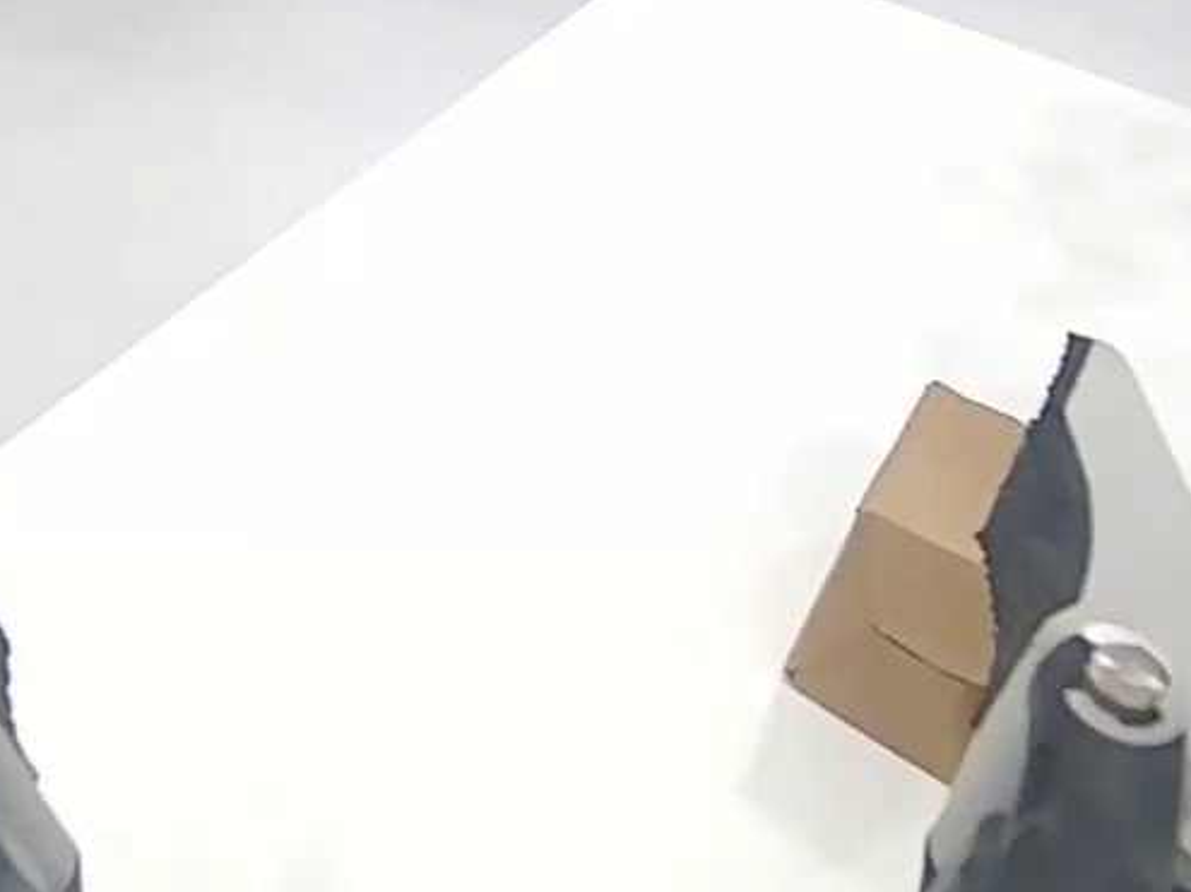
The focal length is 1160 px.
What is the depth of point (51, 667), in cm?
36.2
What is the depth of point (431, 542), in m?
0.419
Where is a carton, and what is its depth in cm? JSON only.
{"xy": [905, 573], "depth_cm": 34.1}
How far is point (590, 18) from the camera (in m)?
0.755
